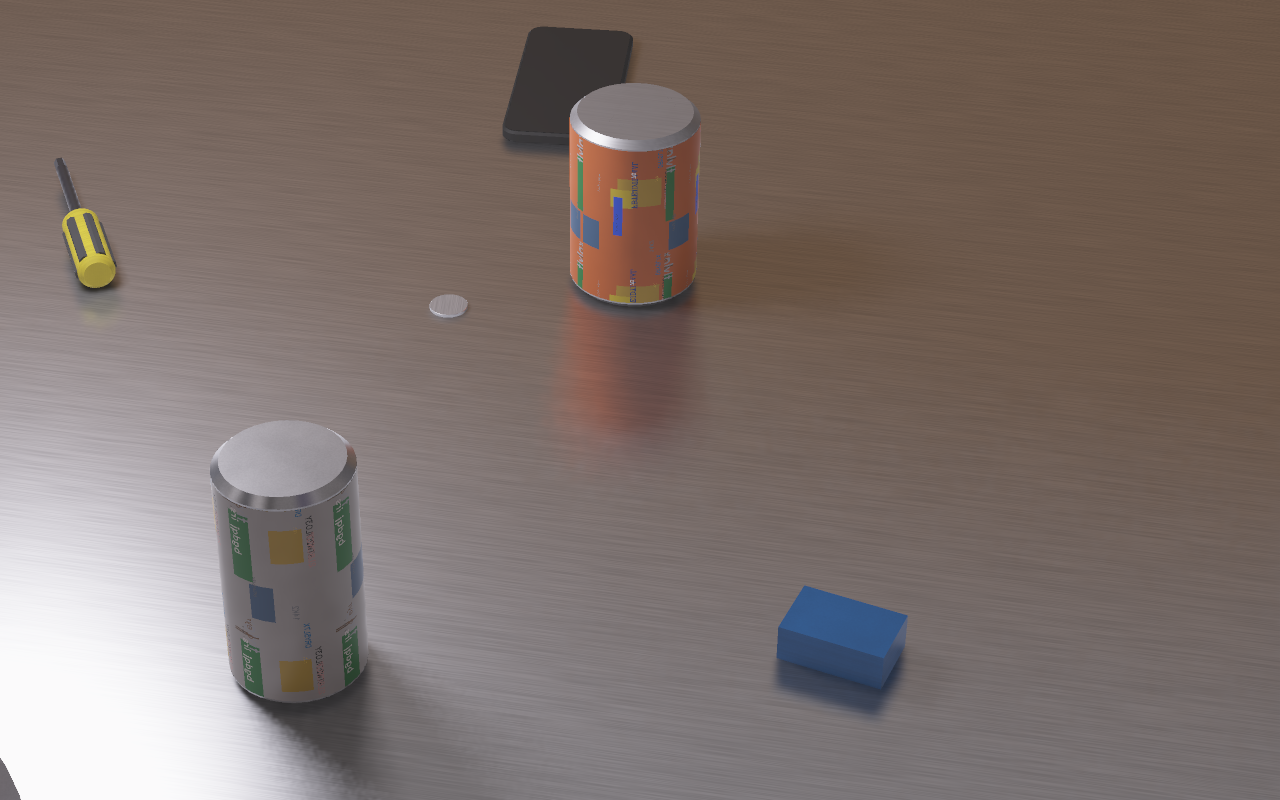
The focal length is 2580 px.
In terms of distance to the camera, between the coin at (x=448, y=306) and the can at (x=290, y=560) the larger belongs to the coin.
The picture puts the block at (x=842, y=637) at a depth of 4.0 feet.
Checking pixel (x=868, y=627) against the phone at (x=561, y=79), the one with less depth is pixel (x=868, y=627).
Looking at pixel (x=256, y=475) and pixel (x=673, y=294), what sits nearer the lens is pixel (x=256, y=475).
The estimated depth of pixel (x=368, y=486) from the camera is 4.4 feet.
The estimated distance from the phone at (x=561, y=79) to the block at (x=842, y=637) is 1.9 feet.
A string stretched from the coin at (x=448, y=306) to pixel (x=673, y=294) would measure 0.4 feet.
The camera depth at pixel (x=270, y=717) is 3.9 feet.
